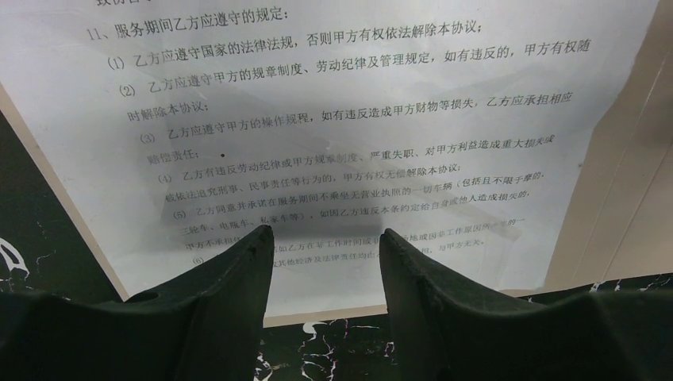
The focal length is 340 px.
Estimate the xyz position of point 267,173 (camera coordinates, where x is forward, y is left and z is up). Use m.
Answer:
(0.135, 0.025, 0.008)

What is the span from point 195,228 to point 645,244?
22.5cm

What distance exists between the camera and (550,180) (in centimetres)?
14.8

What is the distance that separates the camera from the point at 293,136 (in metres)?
0.127

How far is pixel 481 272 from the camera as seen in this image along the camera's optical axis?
176 millimetres

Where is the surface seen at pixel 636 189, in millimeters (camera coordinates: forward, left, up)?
(156, -141, 2)

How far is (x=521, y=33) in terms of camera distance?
0.370ft

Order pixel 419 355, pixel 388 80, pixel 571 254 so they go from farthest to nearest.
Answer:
pixel 571 254 → pixel 388 80 → pixel 419 355

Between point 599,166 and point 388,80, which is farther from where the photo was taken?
point 599,166

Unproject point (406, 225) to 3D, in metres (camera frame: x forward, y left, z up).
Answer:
(0.155, -0.034, -0.014)

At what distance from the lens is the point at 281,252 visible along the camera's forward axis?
0.158m

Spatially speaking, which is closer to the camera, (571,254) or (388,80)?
(388,80)

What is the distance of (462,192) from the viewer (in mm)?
147

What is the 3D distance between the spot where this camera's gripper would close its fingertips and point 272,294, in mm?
49

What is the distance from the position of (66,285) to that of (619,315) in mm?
201

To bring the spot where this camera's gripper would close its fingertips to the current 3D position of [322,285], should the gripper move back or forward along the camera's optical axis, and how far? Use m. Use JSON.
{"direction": "forward", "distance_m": 0.023}

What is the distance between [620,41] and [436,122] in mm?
66

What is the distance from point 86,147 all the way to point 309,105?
8.2cm

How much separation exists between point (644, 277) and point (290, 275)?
20.1cm

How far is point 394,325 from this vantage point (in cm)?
11.5

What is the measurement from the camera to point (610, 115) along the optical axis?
13.3 cm

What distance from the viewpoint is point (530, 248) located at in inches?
6.70

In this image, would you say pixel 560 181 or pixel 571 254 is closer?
pixel 560 181

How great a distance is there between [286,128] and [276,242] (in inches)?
2.17

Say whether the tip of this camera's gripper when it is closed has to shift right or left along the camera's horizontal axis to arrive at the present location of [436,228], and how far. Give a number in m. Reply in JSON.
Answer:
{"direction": "right", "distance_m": 0.051}

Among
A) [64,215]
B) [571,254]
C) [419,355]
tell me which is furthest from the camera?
[571,254]

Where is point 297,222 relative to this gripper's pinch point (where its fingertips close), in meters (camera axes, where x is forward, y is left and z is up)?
(0.001, 0.012, 0.005)
